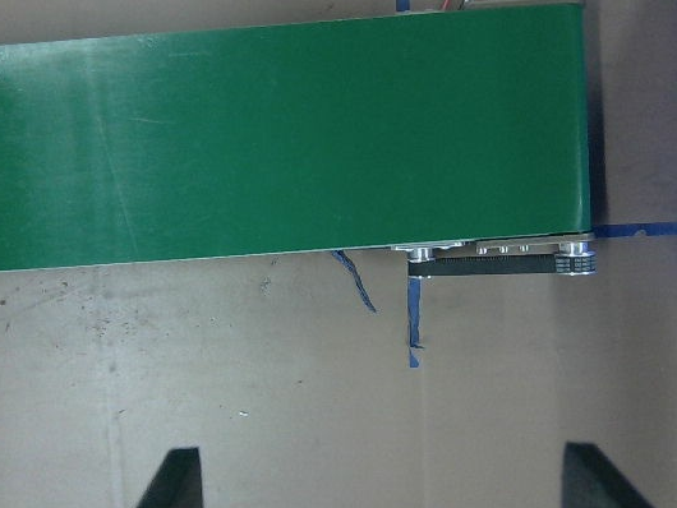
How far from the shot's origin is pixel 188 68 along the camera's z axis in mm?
390

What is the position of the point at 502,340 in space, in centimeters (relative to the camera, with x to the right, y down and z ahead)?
(13.1, 6.9, 47.7)

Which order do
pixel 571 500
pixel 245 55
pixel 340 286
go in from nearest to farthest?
pixel 571 500 → pixel 245 55 → pixel 340 286

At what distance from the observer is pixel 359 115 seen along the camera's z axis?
39.1 centimetres

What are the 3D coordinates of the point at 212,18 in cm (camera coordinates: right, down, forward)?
(-9.7, -18.2, 45.5)

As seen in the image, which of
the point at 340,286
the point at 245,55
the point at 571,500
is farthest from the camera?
the point at 340,286

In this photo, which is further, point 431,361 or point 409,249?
point 431,361

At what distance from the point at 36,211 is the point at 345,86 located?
0.738 ft

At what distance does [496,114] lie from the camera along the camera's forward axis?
15.36 inches

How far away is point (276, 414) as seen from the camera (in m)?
0.486

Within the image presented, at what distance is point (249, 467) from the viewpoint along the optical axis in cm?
49.0

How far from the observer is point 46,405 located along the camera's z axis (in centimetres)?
48.7

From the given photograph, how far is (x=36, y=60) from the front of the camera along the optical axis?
0.391 meters

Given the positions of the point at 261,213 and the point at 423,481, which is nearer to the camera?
the point at 261,213

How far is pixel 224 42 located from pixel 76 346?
0.272 metres

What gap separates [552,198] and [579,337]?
0.142 metres

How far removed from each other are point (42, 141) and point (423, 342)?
31.5 cm

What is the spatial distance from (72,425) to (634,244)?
1.561 ft

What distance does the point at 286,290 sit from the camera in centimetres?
47.5

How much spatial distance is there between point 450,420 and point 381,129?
24.4 cm

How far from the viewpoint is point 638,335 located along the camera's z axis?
475 mm

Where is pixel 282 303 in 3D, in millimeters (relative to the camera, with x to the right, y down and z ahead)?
(-45, 39, 477)

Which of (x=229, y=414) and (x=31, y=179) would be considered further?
(x=229, y=414)
